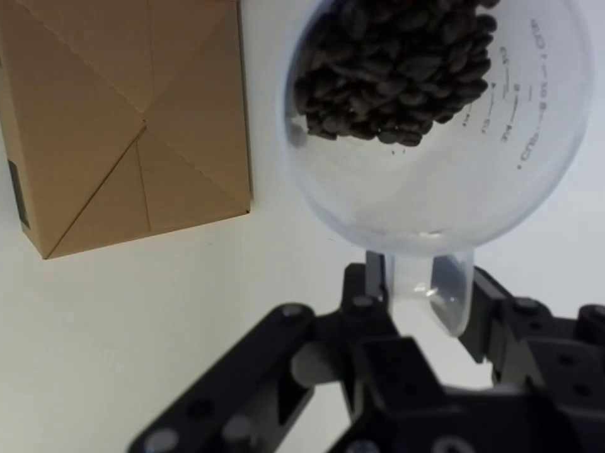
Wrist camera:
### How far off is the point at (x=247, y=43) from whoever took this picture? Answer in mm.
~1208 mm.

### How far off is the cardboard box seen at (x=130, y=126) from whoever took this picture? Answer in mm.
~1105 mm.

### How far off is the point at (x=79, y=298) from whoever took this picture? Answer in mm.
~1409 mm.

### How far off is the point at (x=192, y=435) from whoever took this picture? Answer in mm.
~82 mm.

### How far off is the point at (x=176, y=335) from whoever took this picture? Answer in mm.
~1646 mm.

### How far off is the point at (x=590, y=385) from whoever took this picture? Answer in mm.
~87 mm.

